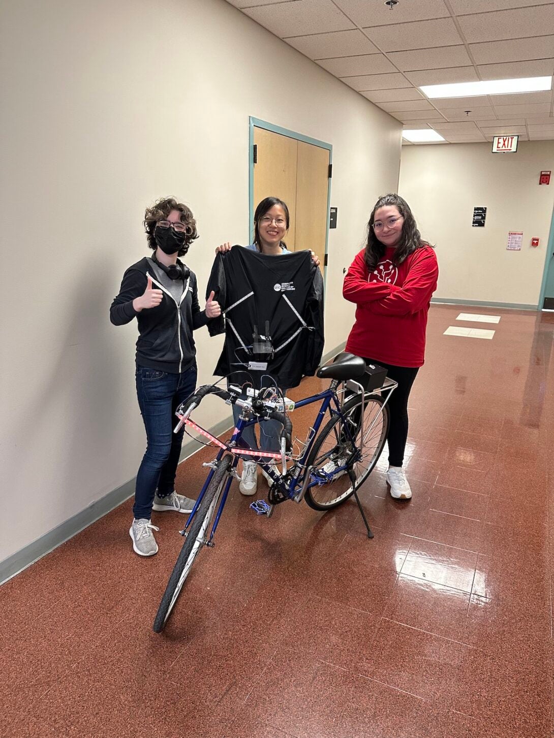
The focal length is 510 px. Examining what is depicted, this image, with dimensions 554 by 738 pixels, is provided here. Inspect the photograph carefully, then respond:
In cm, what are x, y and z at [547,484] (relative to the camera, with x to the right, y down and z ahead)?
(162, 69, 308)

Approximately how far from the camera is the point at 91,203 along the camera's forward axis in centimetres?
229

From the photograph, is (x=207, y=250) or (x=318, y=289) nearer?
(x=318, y=289)

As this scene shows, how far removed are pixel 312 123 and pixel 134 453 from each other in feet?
10.6

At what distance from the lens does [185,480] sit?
3.02m

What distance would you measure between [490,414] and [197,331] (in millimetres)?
2499

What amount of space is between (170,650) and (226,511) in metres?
0.93

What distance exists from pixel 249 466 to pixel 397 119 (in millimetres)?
5776

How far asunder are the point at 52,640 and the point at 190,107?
2.66 m

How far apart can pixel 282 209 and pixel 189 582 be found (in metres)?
1.77

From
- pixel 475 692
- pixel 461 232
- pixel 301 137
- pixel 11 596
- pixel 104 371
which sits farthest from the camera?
pixel 461 232

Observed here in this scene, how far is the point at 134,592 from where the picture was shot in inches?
83.4

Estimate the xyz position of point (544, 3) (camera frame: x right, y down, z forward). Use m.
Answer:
(1.59, -2.17, 3.05)

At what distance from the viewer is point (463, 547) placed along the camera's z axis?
248 centimetres

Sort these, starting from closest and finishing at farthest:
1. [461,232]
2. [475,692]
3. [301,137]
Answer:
[475,692] < [301,137] < [461,232]

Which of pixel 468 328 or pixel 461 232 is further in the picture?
pixel 461 232

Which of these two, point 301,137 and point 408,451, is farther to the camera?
point 301,137

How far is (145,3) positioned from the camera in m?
2.44

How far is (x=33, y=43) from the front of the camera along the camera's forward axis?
6.37 feet

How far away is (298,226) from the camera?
4.44 meters

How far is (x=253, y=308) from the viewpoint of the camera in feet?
8.38

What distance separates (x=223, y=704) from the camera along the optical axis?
1.64 m

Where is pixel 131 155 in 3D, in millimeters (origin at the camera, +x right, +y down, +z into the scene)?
(-702, -1036, 2490)
